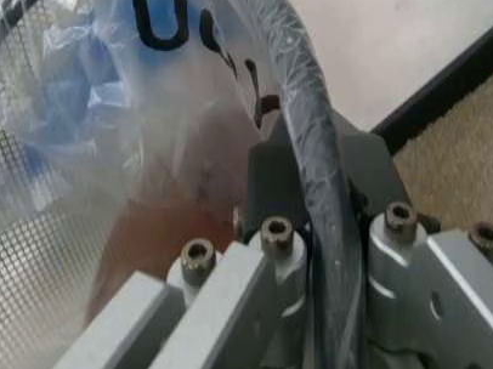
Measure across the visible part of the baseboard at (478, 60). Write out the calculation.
Real size ≈ 4.5 cm
Endpoints: (468, 48), (490, 74)
Size in pixels = √((490 − 468)² + (74 − 48)²) = 34 px
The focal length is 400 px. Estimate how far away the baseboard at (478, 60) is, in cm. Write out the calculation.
Depth = focal length × real size ÷ size in pixels = 400 × 4.5 ÷ 34 = 52.9 cm
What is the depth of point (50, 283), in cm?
21.1
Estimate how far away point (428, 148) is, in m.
0.53
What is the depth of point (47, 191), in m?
0.21
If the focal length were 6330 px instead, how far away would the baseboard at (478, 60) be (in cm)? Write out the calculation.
Depth = focal length × real size ÷ size in pixels = 6330 × 4.5 ÷ 34 = 837.8 cm
